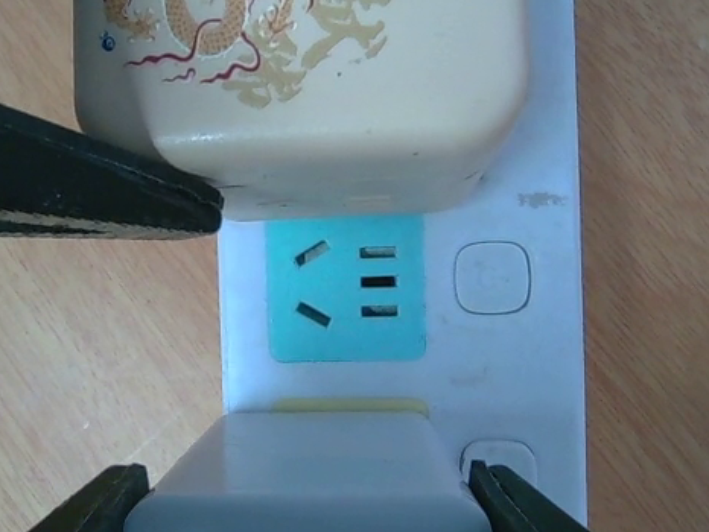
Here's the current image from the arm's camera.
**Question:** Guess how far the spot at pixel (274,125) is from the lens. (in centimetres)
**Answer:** 7

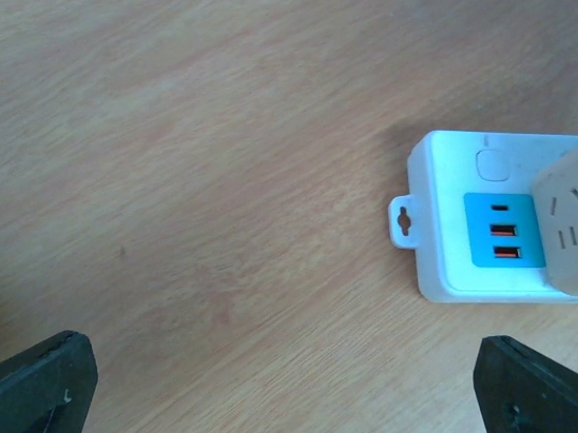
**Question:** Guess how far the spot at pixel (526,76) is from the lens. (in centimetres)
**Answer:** 25

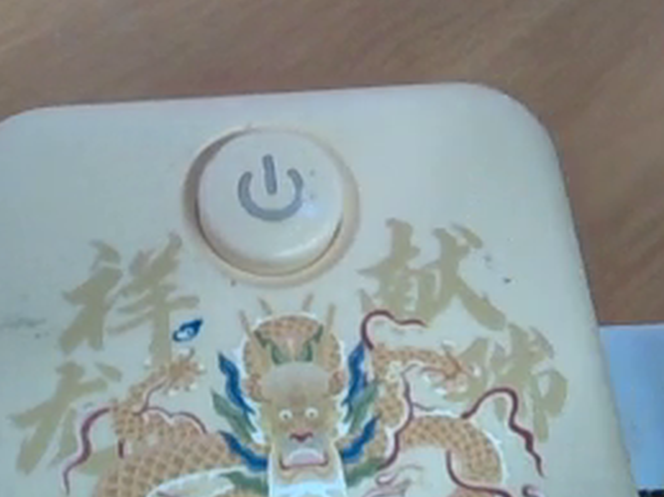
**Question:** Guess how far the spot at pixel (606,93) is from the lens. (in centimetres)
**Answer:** 28

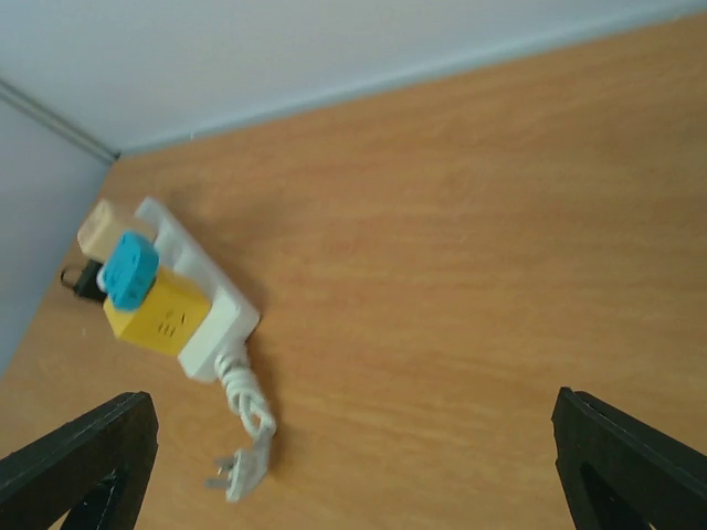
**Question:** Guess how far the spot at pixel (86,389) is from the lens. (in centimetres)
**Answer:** 52

